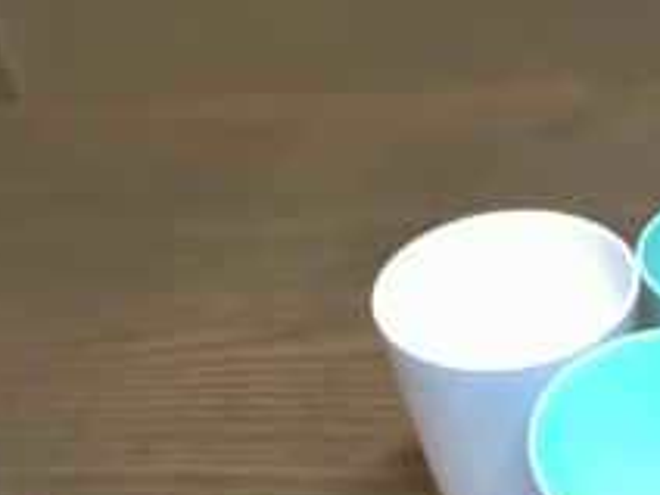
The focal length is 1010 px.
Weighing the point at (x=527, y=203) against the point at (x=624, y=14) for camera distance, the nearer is the point at (x=527, y=203).
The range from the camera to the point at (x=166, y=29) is 663mm.
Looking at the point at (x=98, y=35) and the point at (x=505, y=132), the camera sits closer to the point at (x=505, y=132).
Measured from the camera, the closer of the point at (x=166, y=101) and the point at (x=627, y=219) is the point at (x=627, y=219).
